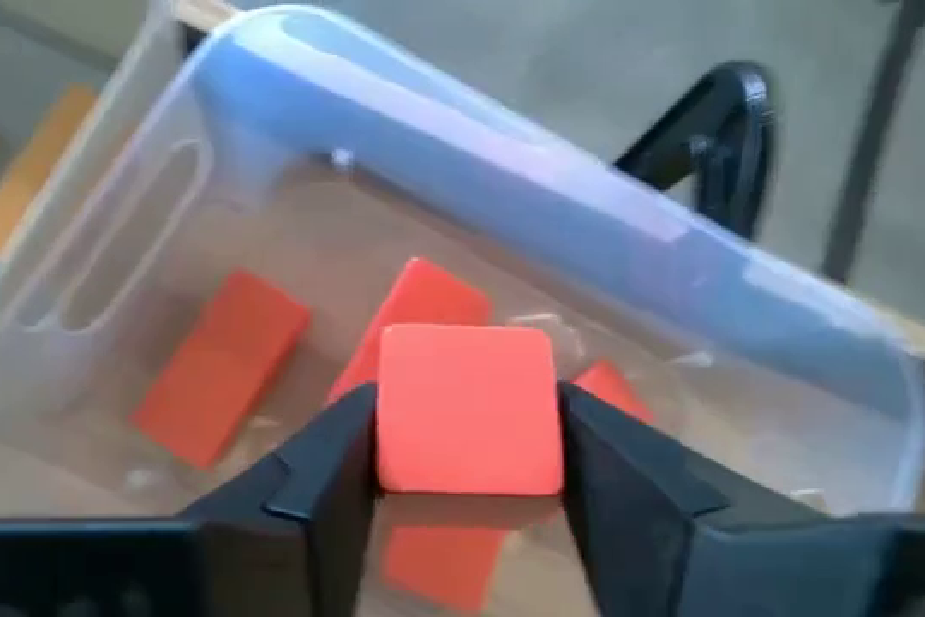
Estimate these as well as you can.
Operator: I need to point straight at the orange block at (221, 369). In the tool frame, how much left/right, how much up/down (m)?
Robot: 0.073 m left, then 0.024 m down
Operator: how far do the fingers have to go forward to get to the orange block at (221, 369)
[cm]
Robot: 6.4 cm
